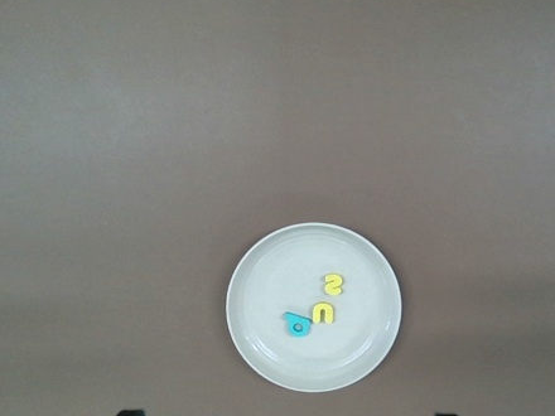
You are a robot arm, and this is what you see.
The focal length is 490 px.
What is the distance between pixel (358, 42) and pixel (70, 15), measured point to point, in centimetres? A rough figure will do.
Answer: Around 32 centimetres
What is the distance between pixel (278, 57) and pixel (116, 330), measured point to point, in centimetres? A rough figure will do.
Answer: Around 37 centimetres
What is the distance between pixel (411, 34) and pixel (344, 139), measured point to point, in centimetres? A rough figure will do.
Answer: Around 13 centimetres
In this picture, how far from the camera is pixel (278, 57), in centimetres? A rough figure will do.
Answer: Around 55 centimetres
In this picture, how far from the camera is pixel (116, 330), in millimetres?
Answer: Around 593 millimetres
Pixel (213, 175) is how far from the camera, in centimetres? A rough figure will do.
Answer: Around 57 centimetres
